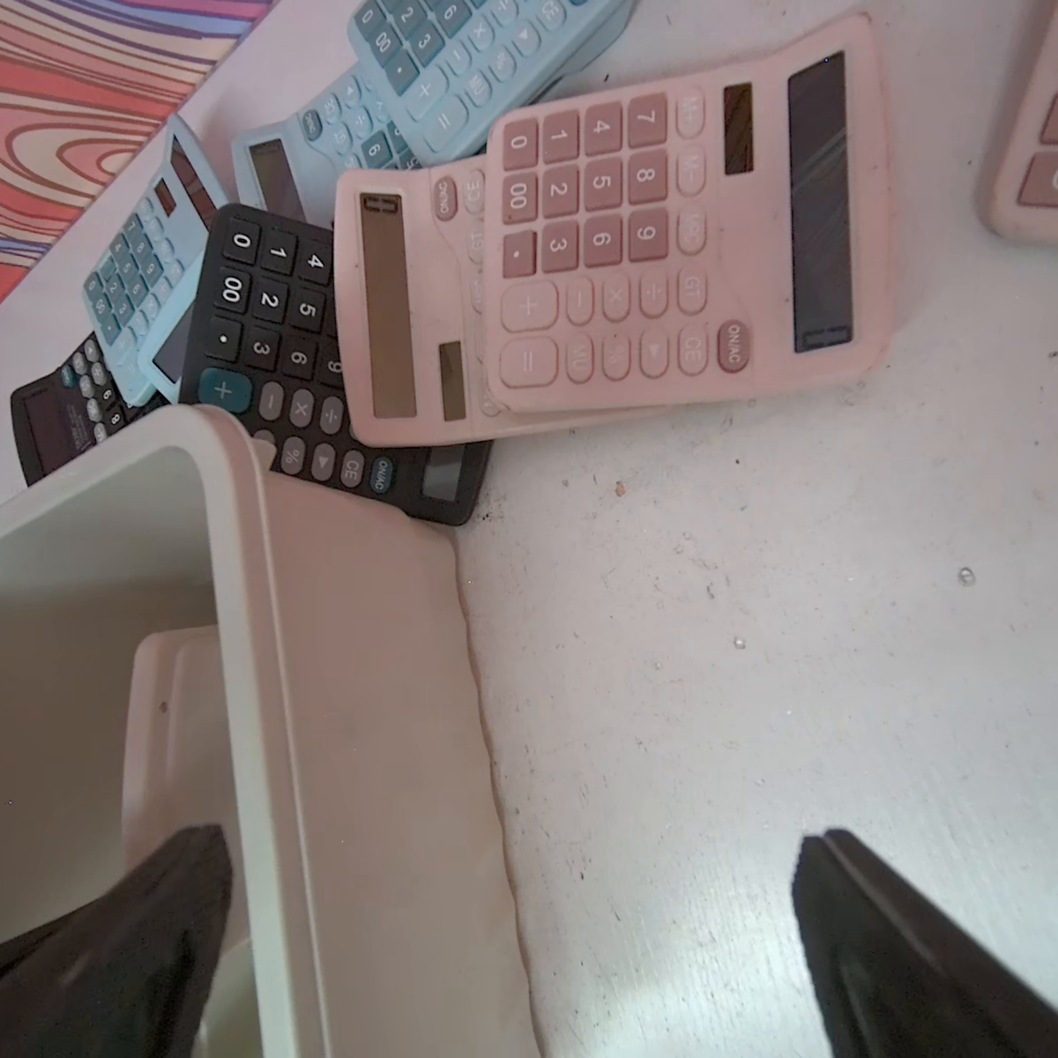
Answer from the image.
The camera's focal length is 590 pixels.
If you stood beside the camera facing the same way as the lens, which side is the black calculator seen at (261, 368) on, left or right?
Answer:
left
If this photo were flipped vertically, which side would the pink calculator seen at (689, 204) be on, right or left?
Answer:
right
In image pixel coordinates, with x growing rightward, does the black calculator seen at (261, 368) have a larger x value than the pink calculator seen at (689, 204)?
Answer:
no
